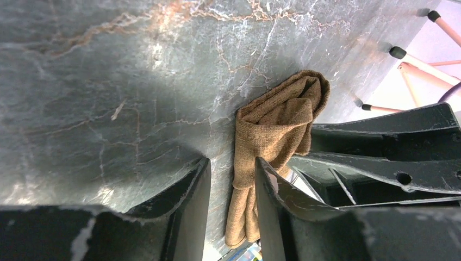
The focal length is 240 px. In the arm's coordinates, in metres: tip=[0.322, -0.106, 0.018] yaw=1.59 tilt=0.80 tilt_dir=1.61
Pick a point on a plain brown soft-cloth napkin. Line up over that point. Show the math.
Plain brown soft-cloth napkin: pixel (274, 120)
Spot straight below the gripper: (218, 150)
Error right in the image ≈ 0.036 m
Error up in the image ≈ 0.012 m
Image right, in the arm's axes = (cos(yaw), sin(yaw)) = (cos(1.59), sin(1.59)) = (-0.019, 1.000)
Image up, in the arm's axes = (-sin(yaw), cos(yaw)) = (-1.000, -0.019)
Move = error right · image right + error up · image up = 0.036 · (-0.019, 1.000) + 0.012 · (-1.000, -0.019) = (-0.013, 0.036) m
Goal = tip + move = (0.322, -0.106) + (-0.013, 0.036) = (0.309, -0.070) m
Length of the move = √((-0.013)² + 0.036²) = 0.038 m
Lined up to begin with (within 0.02 m)? 0.038 ≥ 0.02, so no
